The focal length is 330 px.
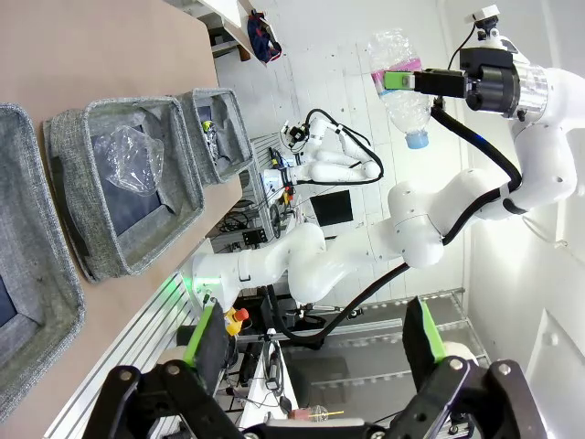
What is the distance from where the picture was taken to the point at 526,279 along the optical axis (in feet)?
7.39

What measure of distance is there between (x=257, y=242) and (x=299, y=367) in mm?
1666

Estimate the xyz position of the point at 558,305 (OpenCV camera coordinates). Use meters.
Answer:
(1.874, 0.582, 1.787)

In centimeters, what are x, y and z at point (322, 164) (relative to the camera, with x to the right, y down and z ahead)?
(15.0, -34.5, 191.1)

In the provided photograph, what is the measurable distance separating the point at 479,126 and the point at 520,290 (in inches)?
60.16

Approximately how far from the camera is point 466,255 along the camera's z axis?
3.53 metres

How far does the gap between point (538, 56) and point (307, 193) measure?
2097 millimetres

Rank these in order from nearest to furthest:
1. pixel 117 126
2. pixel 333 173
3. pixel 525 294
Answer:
pixel 117 126 → pixel 333 173 → pixel 525 294

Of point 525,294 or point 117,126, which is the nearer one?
point 117,126

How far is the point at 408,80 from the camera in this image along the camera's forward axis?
37.0 centimetres

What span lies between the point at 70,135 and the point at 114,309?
25.4cm

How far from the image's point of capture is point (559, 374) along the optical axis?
1.76 meters

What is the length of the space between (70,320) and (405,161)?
11.163 ft

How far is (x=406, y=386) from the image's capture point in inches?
104.88

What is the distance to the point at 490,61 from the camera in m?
0.34

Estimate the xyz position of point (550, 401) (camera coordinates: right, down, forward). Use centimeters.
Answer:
(206.9, 145.1, 182.4)

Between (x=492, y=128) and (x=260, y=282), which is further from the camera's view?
(x=492, y=128)

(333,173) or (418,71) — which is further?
(333,173)

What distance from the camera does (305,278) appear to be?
0.83 meters

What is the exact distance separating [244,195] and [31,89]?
5.577ft

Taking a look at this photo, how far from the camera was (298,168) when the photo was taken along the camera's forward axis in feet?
6.43

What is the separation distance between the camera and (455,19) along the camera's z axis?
97.50 inches

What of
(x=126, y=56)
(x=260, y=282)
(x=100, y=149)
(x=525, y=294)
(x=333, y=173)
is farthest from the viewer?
(x=525, y=294)
